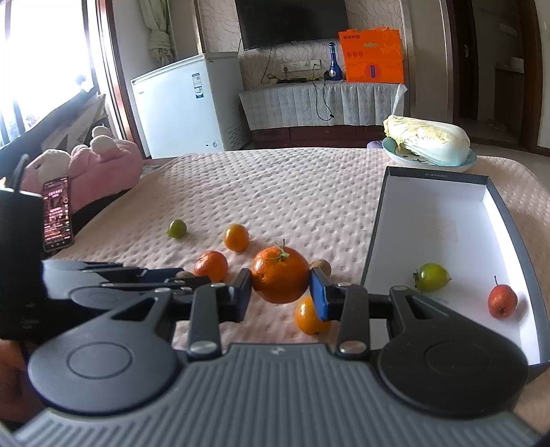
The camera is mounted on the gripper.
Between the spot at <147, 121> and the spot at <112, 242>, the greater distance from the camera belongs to the spot at <147, 121>.
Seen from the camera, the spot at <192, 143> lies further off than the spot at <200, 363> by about 191.7 centimeters.
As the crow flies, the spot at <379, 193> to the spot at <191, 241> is 29.8 centimeters.
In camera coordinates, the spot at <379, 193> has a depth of 38.9 centimeters.
